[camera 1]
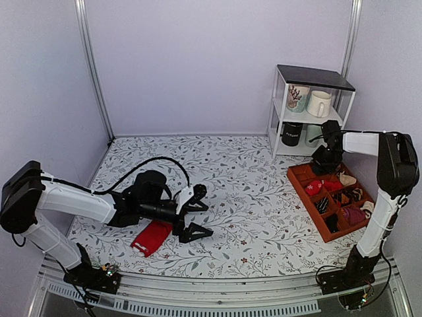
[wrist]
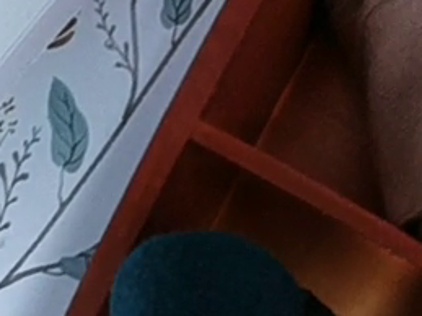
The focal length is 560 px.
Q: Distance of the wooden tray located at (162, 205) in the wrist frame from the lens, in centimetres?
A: 10.9 cm
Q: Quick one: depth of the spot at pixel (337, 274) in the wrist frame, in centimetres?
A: 13.8 cm
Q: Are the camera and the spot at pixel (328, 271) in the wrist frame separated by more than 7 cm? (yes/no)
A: yes
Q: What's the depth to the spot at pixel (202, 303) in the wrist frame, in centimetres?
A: 7.8 cm
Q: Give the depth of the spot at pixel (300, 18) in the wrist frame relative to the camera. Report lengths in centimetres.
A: 13.1 cm
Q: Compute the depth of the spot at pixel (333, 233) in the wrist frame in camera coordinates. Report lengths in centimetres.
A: 14.0 cm
